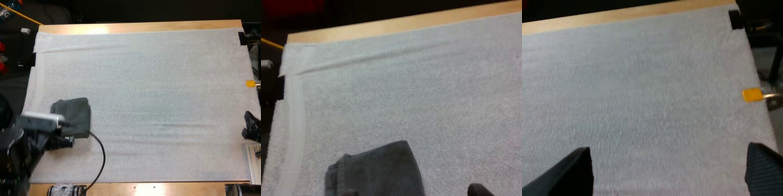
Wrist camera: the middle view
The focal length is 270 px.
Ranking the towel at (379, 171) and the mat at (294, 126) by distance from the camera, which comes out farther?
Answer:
mat
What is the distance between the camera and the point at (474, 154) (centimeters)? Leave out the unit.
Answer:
41.3
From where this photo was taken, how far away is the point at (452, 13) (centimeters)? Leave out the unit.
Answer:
54.8
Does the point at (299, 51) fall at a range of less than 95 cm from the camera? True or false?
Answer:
true
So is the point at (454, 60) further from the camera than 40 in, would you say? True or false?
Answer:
false
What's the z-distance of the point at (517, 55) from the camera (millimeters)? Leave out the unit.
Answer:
496
